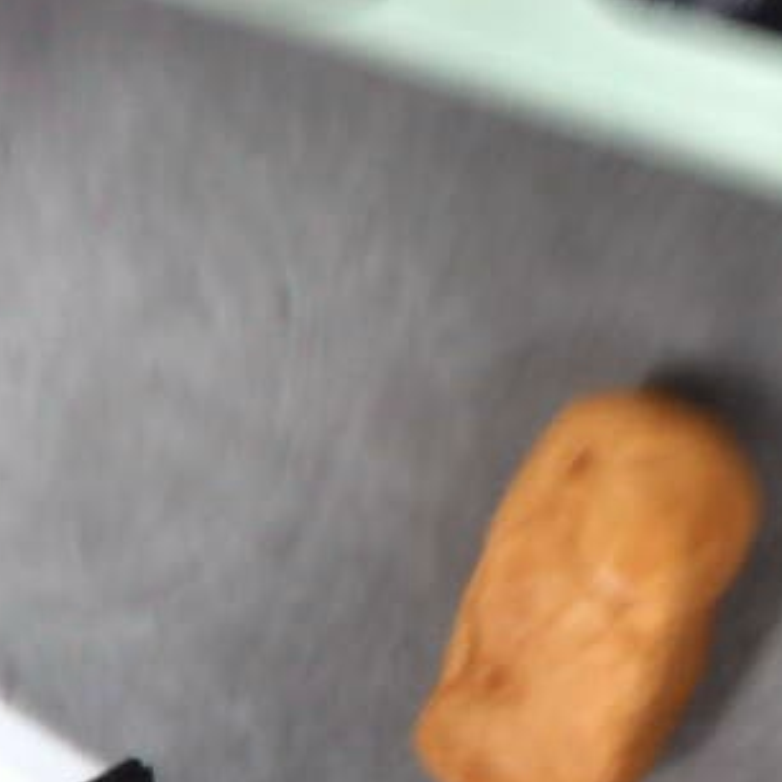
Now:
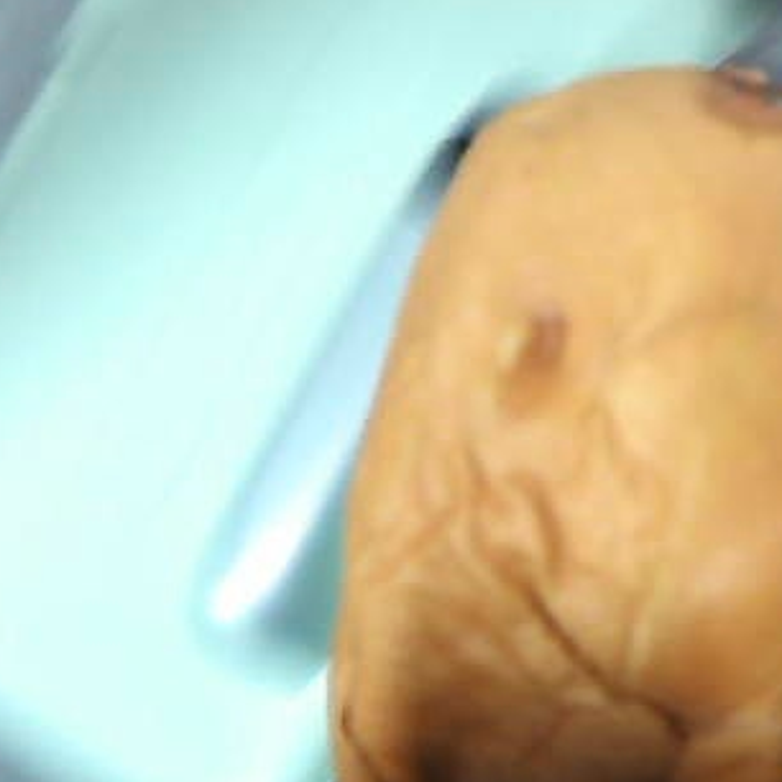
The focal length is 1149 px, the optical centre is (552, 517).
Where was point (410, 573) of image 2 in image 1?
moved
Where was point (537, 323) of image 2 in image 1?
moved
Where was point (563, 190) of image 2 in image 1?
moved
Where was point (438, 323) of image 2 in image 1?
moved
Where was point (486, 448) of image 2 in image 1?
moved
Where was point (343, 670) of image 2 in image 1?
moved
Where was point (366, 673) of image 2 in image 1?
moved
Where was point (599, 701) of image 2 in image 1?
moved
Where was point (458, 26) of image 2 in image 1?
out of view
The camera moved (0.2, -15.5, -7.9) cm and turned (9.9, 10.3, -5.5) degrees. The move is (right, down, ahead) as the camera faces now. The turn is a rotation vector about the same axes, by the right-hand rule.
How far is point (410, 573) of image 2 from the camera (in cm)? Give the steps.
Same point in image 1: it moved, so can't triangulate
Depth by eye ~ 9.2 cm
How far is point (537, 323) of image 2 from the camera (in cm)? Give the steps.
Same point in image 1: it moved, so can't triangulate
Depth by eye ~ 8.7 cm
